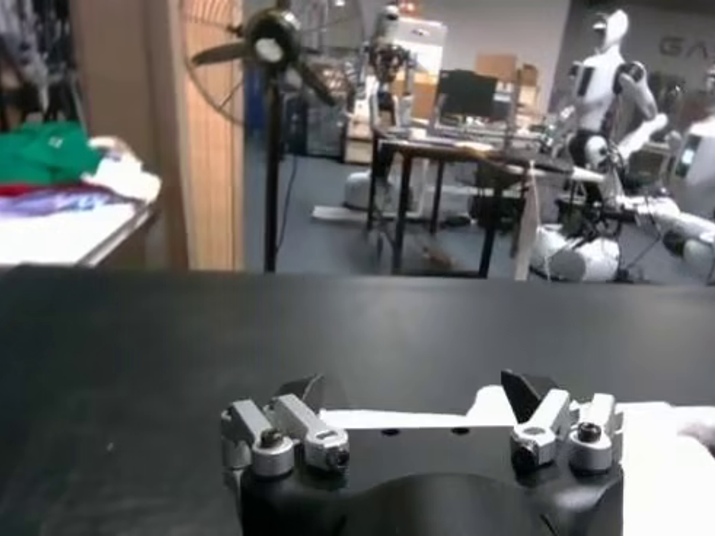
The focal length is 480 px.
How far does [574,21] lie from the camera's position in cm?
618.8

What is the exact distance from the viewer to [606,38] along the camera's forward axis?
2.453 m

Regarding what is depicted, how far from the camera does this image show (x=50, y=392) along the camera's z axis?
1.194ft

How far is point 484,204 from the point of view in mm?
4089

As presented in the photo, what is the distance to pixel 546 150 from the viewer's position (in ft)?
9.961

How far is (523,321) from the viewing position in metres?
0.521

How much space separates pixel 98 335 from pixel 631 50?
7.593 metres

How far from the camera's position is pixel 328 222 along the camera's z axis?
3615 mm

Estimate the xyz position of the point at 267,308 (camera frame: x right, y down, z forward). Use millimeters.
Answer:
(-93, 42, 509)

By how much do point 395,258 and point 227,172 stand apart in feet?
3.274

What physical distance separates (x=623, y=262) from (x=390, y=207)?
1757 millimetres

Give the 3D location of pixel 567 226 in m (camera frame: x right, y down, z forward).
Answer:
(1.268, -0.251, 2.786)

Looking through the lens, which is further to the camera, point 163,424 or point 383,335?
point 383,335

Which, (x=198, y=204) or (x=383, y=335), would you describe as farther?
(x=198, y=204)

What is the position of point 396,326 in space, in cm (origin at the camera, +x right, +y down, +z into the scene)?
(4.1, 6.0, 49.0)

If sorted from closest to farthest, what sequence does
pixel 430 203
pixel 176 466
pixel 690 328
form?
1. pixel 176 466
2. pixel 690 328
3. pixel 430 203

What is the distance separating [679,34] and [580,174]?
20.311 ft

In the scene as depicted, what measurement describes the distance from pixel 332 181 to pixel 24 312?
14.937ft

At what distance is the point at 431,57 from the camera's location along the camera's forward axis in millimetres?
6447

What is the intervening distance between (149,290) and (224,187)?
132.4 centimetres

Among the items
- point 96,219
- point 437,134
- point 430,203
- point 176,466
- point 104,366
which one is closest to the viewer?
point 176,466

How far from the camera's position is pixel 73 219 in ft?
2.412

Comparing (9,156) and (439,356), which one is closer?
(439,356)
